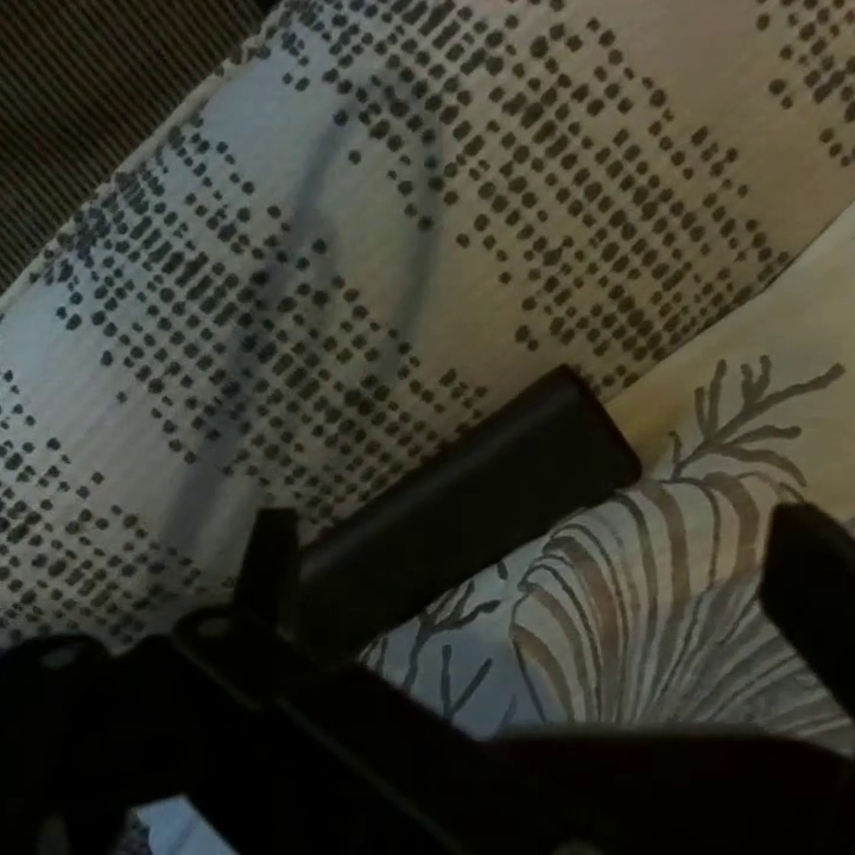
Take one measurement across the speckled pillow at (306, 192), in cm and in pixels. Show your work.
Physical size ≈ 16.6 cm
Edges: (237, 52), (433, 448)
Apparent size = √((433 − 237)² + (448 − 52)²) = 442 px
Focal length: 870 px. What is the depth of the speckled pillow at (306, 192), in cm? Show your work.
Depth = focal length × physical size / apparent size = 870 × 16.6 / 442 = 32.7 cm
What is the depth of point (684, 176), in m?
0.305
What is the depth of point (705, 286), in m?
0.324
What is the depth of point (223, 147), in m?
0.310
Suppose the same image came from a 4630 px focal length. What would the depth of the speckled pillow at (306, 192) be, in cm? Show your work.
Depth = focal length × physical size / apparent size = 4630 × 16.6 / 442 = 173.9 cm
